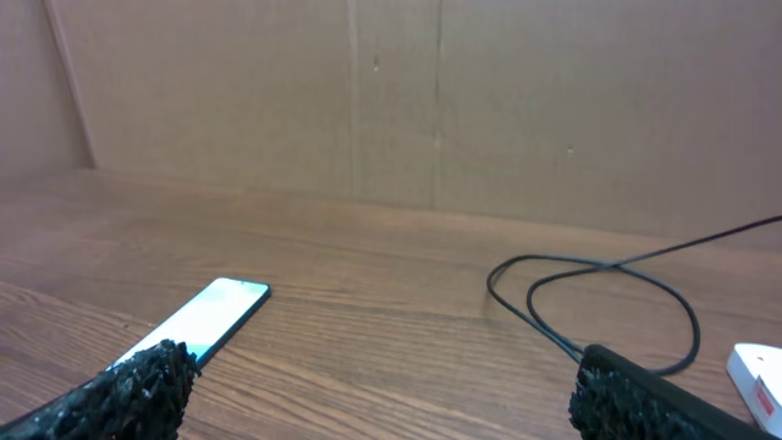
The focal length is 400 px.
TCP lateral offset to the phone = Left 7.3 in.
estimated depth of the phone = 15.6 in.
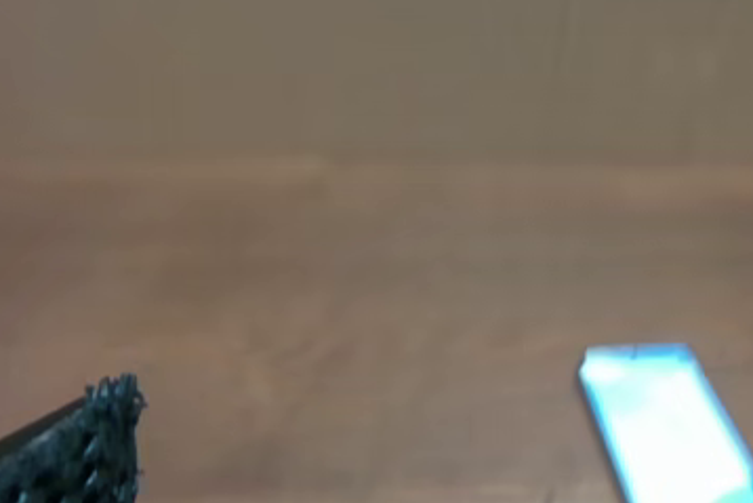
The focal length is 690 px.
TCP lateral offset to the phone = Right 4.8 in.
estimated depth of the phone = 14.5 in.
